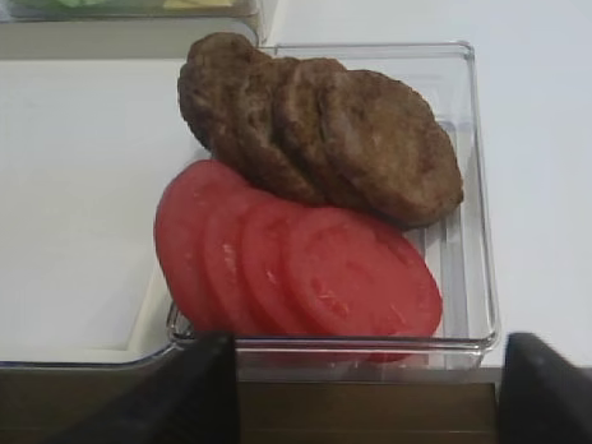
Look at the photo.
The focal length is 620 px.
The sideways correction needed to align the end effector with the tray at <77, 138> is 18 cm to the left.
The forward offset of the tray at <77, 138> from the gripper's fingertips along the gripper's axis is 28 cm.
